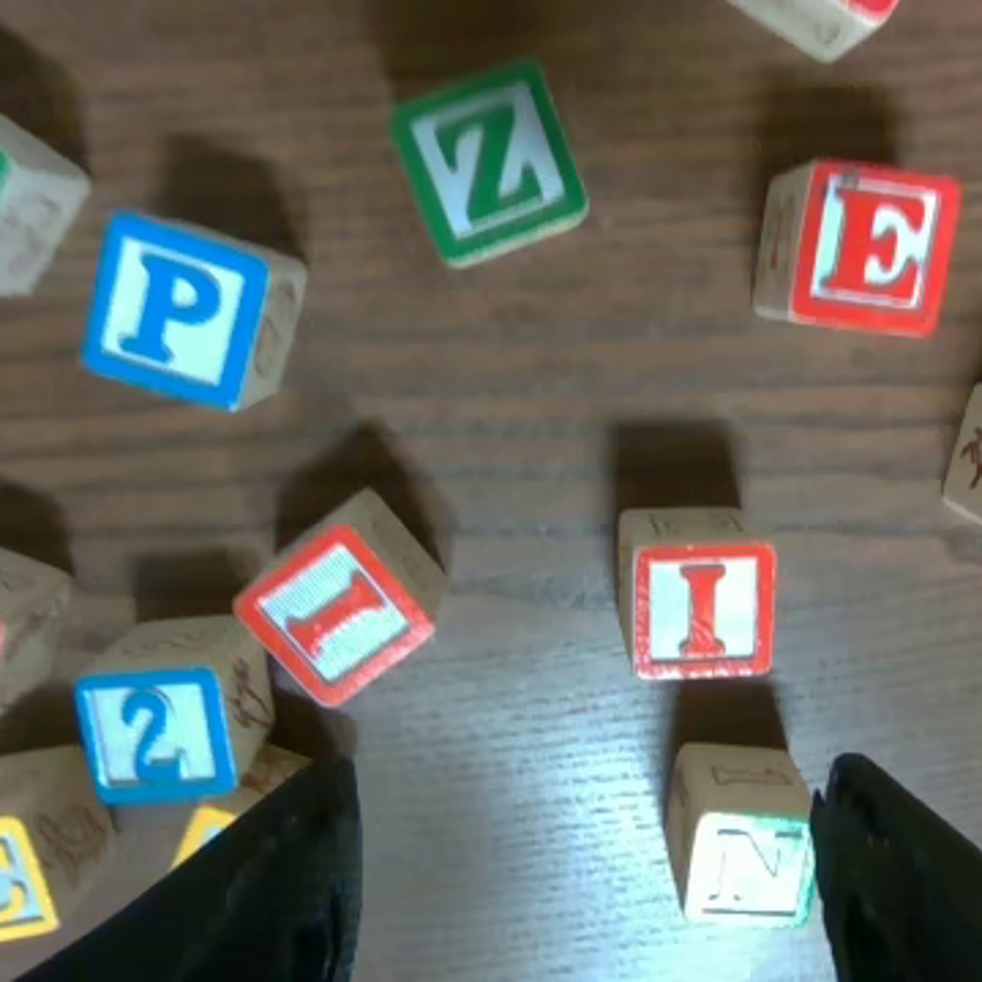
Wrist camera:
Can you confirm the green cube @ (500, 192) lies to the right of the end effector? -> No.
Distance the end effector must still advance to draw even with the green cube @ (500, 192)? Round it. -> Roughly 10 centimetres ahead of the tips.
